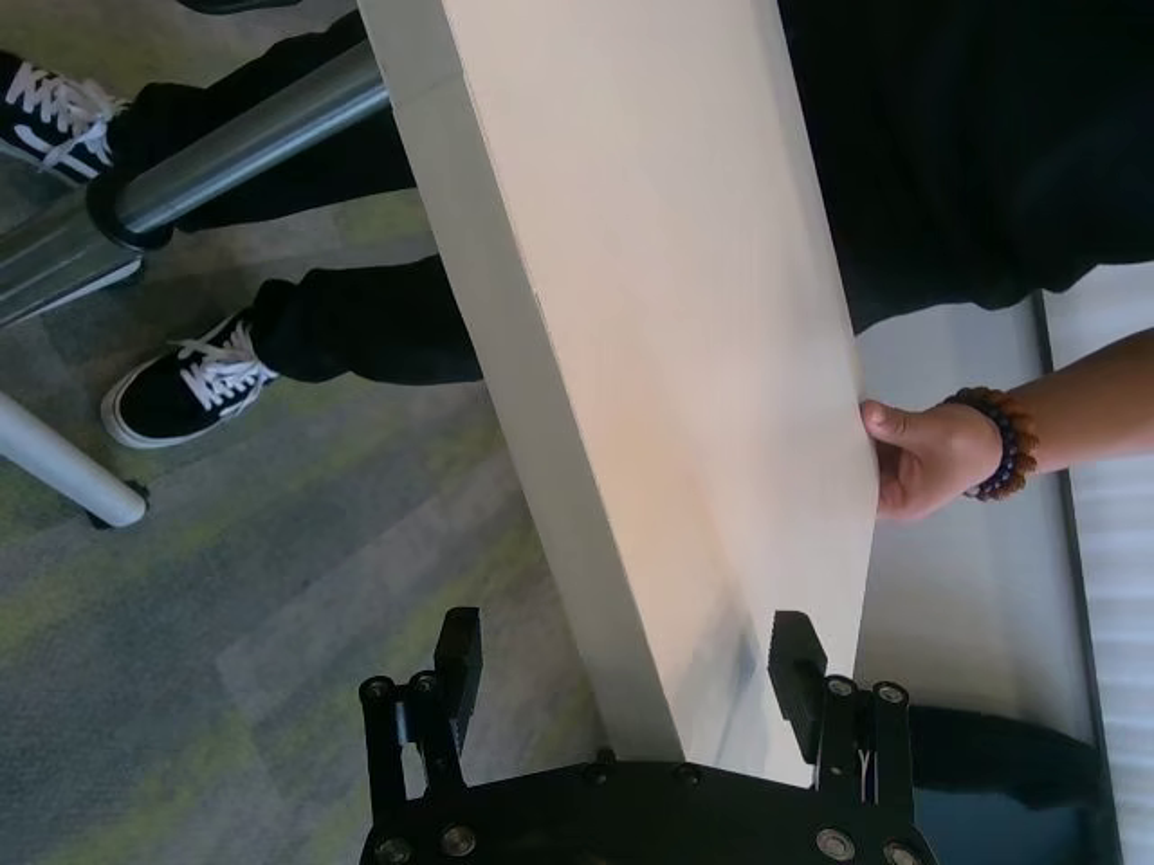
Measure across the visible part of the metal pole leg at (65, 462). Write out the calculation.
Real size: about 4.3 cm
Endpoints: (49, 484), (76, 448)
Apparent size = sqrt((76 - 49)^2 + (484 - 448)^2) = 45 px
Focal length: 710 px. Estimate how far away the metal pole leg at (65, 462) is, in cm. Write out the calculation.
Distance = focal length * real size / apparent size = 710 * 4.3 / 45 = 67.8 cm
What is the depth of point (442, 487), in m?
1.324
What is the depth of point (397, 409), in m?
1.250
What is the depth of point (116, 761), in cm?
76.8
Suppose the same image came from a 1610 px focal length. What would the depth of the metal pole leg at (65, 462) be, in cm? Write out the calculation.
Distance = focal length * real size / apparent size = 1610 * 4.3 / 45 = 153.8 cm
